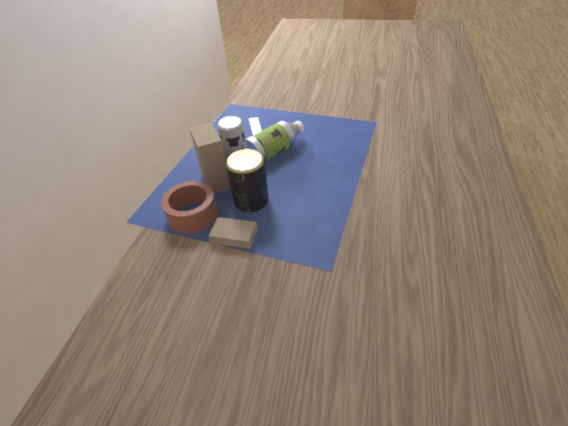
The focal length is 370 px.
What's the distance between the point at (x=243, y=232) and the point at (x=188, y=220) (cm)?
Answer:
10.9 cm
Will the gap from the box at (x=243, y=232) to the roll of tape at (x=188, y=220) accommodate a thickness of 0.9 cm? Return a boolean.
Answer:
true
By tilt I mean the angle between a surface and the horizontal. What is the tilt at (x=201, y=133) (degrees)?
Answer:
0°
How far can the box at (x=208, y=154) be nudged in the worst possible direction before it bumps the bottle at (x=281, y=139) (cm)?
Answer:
6.4 cm
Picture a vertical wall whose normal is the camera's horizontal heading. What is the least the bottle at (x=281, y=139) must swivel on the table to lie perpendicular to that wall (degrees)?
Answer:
52°
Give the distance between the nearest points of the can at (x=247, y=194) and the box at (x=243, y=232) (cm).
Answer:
3.8 cm
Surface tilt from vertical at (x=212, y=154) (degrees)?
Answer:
0°
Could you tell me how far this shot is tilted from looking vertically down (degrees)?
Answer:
45°
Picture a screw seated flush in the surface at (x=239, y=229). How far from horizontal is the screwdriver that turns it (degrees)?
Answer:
90°
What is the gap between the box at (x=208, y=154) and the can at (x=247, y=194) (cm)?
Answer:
3.0 cm
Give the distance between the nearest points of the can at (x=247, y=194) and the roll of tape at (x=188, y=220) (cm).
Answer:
3.5 cm
